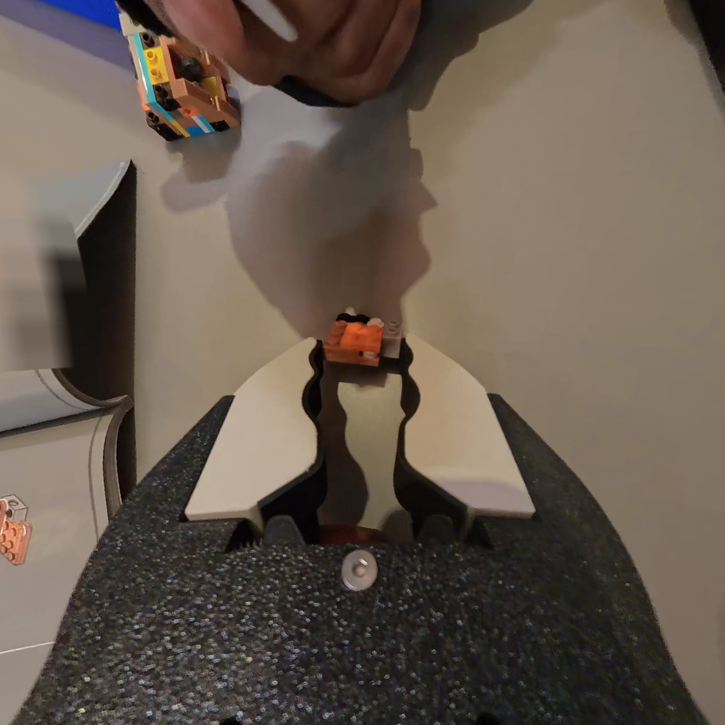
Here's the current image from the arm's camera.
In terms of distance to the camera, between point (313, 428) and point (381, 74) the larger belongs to point (381, 74).
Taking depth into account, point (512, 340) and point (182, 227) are 19.4 centimeters apart.
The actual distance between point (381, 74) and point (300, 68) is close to 3.8 centimeters.
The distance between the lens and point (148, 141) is 19.8 centimeters.
